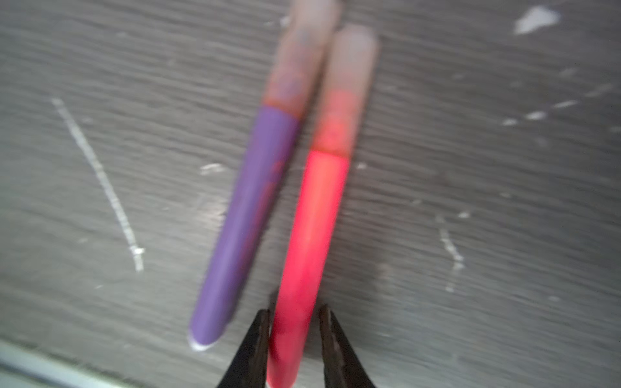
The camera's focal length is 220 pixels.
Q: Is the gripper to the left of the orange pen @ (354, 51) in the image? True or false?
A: True
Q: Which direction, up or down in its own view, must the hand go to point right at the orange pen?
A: Camera frame says up.
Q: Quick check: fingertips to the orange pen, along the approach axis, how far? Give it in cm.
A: 2.6 cm in the pointing direction.
